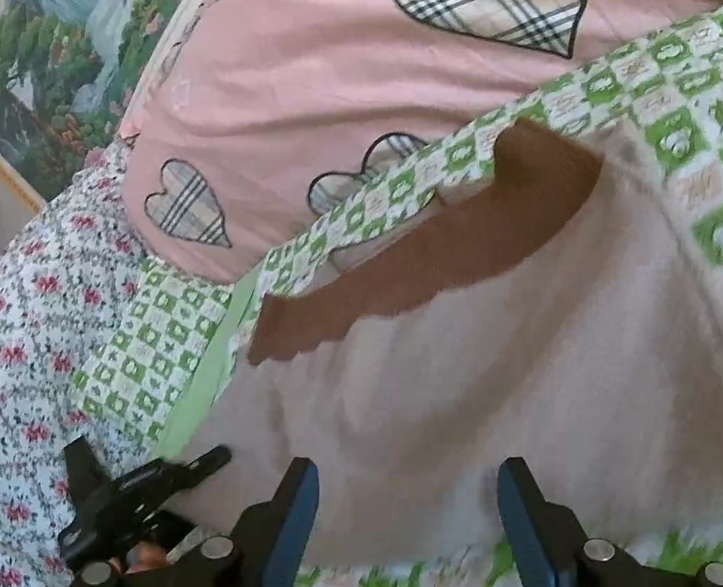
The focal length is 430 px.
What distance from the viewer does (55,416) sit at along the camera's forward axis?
1.937ft

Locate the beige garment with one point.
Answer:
(521,385)

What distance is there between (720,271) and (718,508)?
0.11 metres

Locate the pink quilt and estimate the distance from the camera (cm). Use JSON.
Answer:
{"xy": [341, 73], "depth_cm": 45.0}

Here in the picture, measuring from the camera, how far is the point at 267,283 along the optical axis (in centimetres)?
65.2

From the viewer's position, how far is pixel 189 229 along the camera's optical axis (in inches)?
29.09

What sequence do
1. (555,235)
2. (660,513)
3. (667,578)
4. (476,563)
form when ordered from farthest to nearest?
(555,235), (476,563), (660,513), (667,578)

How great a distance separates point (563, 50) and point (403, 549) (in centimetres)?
46.2

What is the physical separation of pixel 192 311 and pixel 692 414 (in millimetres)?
784

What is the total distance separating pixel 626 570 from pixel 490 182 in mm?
312

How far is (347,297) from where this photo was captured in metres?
0.37

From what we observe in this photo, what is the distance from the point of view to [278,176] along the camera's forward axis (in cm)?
57.9

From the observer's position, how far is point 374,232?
47.0cm

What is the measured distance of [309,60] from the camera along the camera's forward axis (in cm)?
44.9

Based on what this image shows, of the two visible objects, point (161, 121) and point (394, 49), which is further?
point (161, 121)

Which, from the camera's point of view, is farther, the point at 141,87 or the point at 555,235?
the point at 141,87

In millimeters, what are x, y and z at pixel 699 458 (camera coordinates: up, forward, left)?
(-50, 99, -110)

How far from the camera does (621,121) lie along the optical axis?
0.25 metres

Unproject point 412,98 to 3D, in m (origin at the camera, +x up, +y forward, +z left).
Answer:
(0.223, 0.448, -0.052)
